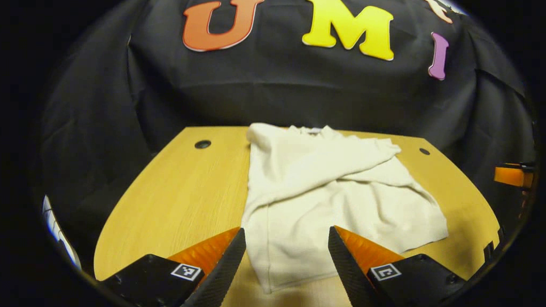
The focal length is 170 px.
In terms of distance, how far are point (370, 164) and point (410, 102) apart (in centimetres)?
46.1

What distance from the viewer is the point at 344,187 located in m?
0.29

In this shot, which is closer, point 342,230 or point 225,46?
point 342,230

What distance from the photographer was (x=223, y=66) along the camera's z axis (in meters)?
0.50

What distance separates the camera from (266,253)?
0.19 m

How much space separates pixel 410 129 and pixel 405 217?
601mm

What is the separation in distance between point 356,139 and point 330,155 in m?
0.16

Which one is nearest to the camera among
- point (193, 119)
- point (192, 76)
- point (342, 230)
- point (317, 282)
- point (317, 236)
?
point (342, 230)

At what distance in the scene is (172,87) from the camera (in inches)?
20.98

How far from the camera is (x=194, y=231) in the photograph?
0.23 meters

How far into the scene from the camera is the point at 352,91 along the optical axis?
519 mm

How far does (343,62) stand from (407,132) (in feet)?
1.57

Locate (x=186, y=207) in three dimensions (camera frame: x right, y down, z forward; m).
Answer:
(-0.163, 0.110, 0.275)

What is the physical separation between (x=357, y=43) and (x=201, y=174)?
25.40 inches

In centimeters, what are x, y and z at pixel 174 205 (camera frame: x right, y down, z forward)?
(-19.2, 10.9, 27.6)

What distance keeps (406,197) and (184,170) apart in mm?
500

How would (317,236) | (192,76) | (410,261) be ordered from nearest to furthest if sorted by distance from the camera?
(410,261), (317,236), (192,76)

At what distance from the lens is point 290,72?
1.642 feet

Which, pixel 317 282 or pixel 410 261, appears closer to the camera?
pixel 410 261

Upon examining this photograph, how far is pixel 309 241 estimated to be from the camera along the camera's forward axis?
0.672ft

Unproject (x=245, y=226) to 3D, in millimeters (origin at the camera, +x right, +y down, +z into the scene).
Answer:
(-43, 122, 231)

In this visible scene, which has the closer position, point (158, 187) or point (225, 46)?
point (158, 187)

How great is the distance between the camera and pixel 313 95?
0.54 meters
